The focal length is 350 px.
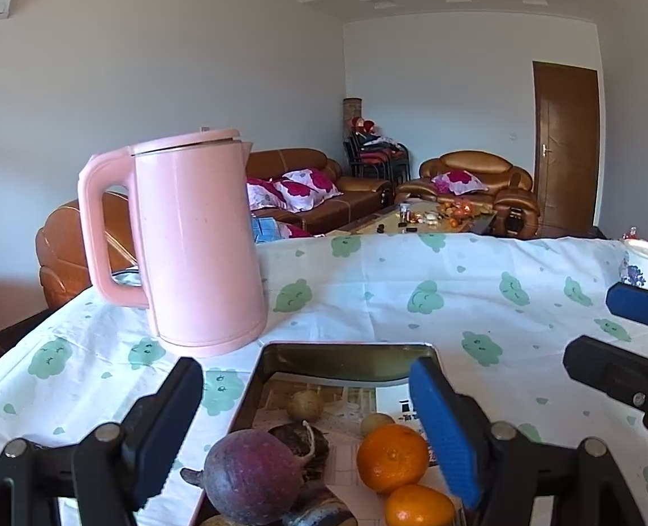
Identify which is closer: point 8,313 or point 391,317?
point 391,317

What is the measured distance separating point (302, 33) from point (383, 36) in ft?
3.916

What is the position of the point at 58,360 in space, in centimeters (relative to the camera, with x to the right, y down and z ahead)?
(-28.7, 10.4, 28.3)

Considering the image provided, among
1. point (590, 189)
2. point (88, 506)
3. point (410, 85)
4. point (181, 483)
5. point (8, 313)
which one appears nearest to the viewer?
point (88, 506)

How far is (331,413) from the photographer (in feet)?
0.872

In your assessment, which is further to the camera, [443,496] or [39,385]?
[39,385]

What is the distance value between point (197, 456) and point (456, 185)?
11.657ft

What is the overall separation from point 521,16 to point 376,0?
6.089ft

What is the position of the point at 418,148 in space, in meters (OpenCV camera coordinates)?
(1.250, -1.495, 4.253)

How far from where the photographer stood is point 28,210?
157.2 cm

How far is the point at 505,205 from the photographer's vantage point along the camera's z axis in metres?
3.043

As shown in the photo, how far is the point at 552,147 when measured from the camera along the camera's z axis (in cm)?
340.2

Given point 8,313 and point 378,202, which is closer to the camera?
point 8,313

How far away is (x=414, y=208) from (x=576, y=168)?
9.125 feet

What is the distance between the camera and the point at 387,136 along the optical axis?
14.500ft

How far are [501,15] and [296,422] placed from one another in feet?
16.003

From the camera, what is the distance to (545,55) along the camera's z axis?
9.889 feet

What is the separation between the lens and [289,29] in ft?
10.920

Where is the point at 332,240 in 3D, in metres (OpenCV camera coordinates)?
(0.013, -0.032, 0.508)

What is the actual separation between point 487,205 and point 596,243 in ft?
8.963

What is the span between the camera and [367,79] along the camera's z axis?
4.301m

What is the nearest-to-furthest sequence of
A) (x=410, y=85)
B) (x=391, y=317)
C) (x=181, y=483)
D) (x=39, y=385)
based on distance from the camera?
(x=181, y=483)
(x=39, y=385)
(x=391, y=317)
(x=410, y=85)

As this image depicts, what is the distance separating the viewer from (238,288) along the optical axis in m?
0.357
